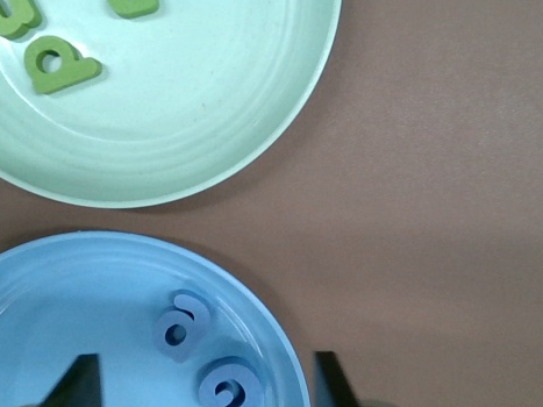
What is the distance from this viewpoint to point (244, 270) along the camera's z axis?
0.234 m

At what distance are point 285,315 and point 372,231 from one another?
0.208 feet

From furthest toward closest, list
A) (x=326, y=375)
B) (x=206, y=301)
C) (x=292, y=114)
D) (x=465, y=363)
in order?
(x=465, y=363) > (x=206, y=301) > (x=292, y=114) > (x=326, y=375)

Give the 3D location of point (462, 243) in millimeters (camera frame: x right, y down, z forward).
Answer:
(100, 21, 244)

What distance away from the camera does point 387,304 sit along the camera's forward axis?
24.4 centimetres

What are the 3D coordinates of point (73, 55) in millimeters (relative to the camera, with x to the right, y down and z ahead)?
(-96, -72, 211)

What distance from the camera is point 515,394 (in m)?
0.256

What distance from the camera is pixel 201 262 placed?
8.40 inches

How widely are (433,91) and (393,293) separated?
106 millimetres

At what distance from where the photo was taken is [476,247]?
245 millimetres

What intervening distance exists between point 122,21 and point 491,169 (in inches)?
7.92

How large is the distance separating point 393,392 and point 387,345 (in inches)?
1.06

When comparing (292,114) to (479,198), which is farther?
(479,198)

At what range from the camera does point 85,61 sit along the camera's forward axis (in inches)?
8.27

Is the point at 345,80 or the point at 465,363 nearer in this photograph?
the point at 345,80

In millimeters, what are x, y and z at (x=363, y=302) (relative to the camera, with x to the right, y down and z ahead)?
(48, 53, 242)

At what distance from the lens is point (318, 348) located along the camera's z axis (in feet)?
0.796

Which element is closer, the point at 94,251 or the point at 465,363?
the point at 94,251

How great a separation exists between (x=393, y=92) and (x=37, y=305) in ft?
0.691

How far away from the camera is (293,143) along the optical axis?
0.753 feet

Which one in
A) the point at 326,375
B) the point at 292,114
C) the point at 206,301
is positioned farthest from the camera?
the point at 206,301

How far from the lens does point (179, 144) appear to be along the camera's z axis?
0.219m

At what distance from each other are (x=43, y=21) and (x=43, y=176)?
76 millimetres
